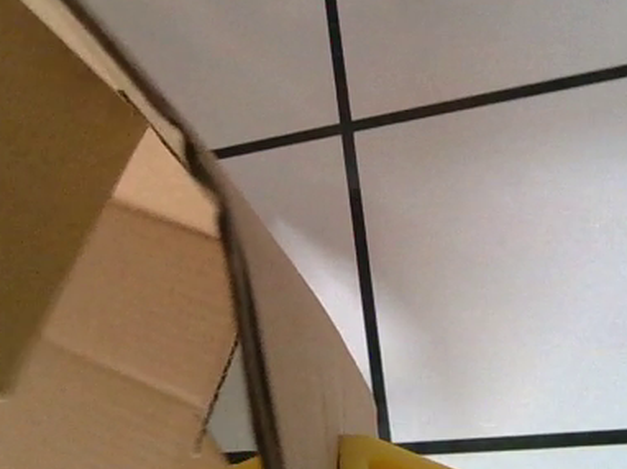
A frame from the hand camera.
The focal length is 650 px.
For the log: distance between the spot at (412, 40) and the spot at (332, 197), in mm?
Answer: Roughly 56 mm
What depth does the camera see the spot at (489, 50) at, in mm?
Answer: Roughly 196 mm
The spot at (350, 238) closer than 290 mm to the lens?
Answer: Yep
depth of the spot at (412, 40)
Report lengths in mm.
Answer: Roughly 203 mm
From where the camera is, is the spot at (332, 10) the more distant one compared to the spot at (596, 310)?
Answer: Yep
Estimate the distance between the camera and the spot at (332, 197). Report lengths in mm.
Answer: Roughly 207 mm
Give the depth of the spot at (527, 466) relative to the camera. Report lengths in mm.
Answer: Roughly 180 mm
